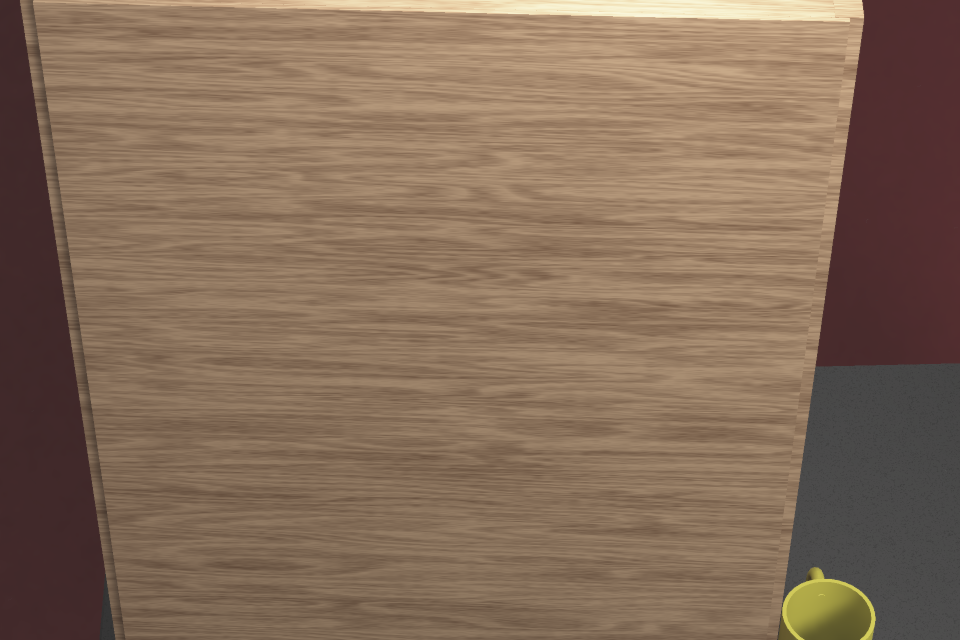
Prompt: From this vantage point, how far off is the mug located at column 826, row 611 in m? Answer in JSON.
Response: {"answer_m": 1.93}

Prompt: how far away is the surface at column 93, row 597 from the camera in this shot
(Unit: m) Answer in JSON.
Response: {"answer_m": 2.81}

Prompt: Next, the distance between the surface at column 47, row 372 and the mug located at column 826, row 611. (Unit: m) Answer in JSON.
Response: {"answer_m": 1.39}

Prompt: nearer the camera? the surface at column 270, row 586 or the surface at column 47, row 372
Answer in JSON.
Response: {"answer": "surface at column 270, row 586"}

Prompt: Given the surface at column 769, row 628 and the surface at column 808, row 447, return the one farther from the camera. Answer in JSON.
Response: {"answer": "surface at column 808, row 447"}

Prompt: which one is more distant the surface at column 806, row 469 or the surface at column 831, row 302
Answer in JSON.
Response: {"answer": "surface at column 831, row 302"}

